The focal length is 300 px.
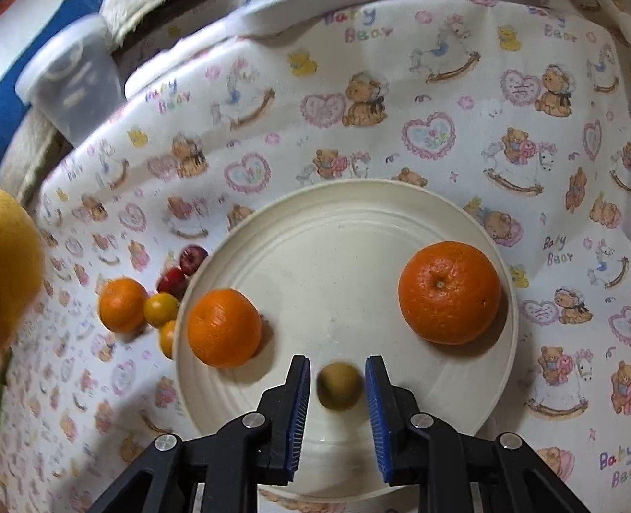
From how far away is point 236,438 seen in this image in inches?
2.50

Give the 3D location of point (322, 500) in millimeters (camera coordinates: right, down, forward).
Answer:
(1, 95, 87)

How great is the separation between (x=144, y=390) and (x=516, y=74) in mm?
342

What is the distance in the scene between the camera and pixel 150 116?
6.84 inches

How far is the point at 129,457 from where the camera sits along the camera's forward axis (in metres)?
0.149

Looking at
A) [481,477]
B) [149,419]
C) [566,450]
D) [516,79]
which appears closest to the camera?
[481,477]

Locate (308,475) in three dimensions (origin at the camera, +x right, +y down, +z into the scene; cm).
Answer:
(-0.5, 9.7, 10.5)

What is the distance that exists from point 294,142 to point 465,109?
0.381 feet

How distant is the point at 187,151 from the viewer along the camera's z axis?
0.197m

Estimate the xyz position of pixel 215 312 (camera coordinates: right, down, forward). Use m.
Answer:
(-0.054, 0.029, 0.150)

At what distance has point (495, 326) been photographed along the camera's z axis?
120mm

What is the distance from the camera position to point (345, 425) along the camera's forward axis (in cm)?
12.7

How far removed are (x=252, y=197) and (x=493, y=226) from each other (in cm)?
18.0

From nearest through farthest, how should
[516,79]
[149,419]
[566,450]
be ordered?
[566,450] < [516,79] < [149,419]

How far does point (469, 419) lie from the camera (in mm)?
95

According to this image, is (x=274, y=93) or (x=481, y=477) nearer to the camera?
(x=481, y=477)

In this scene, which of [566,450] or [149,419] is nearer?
[566,450]

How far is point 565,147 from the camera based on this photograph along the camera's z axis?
0.434 feet

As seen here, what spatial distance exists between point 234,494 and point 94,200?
29.0 centimetres

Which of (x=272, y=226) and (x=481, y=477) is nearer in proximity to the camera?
(x=481, y=477)

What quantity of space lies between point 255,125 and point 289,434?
7.15 inches

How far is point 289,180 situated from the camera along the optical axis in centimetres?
21.4

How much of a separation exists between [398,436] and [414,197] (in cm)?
15.2
